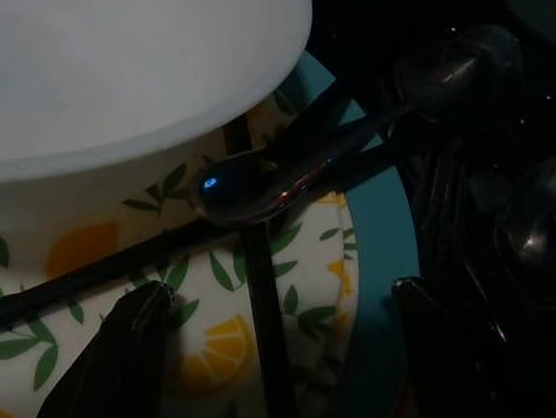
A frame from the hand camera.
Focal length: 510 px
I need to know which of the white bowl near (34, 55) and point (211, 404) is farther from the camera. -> the white bowl near (34, 55)
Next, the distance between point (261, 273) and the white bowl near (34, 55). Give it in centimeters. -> approx. 9.3 cm
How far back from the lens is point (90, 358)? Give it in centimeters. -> approx. 8.1 cm
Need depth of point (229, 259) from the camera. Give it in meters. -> approx. 0.119 m
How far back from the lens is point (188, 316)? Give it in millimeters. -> approx. 110 mm
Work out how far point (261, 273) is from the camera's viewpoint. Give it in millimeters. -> approx. 118 mm
